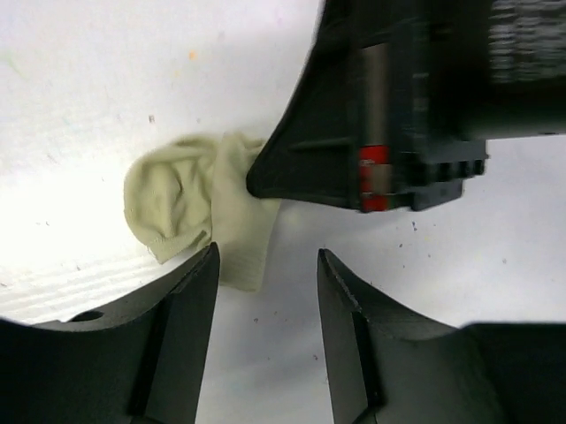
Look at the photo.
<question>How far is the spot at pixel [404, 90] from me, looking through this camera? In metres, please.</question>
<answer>That's 0.093 metres.</answer>
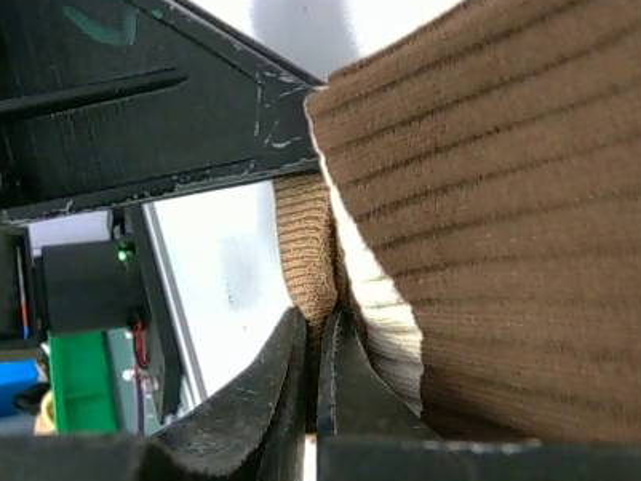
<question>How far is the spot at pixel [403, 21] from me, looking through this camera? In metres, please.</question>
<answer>That's 0.120 metres.</answer>
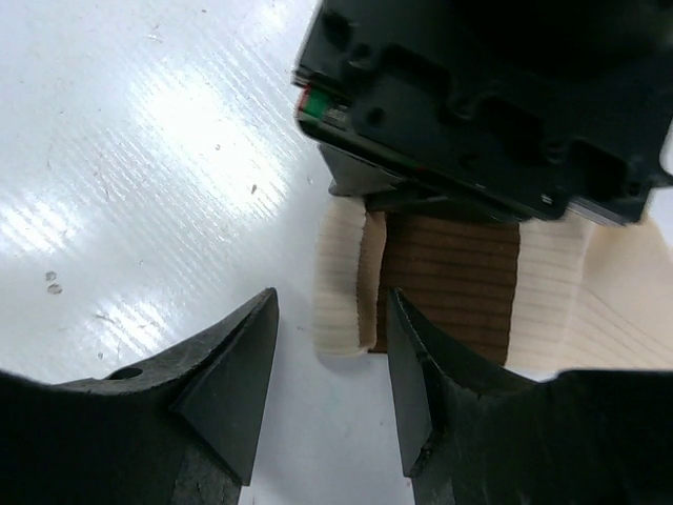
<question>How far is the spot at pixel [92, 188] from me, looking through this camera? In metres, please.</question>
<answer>That's 0.160 metres.</answer>
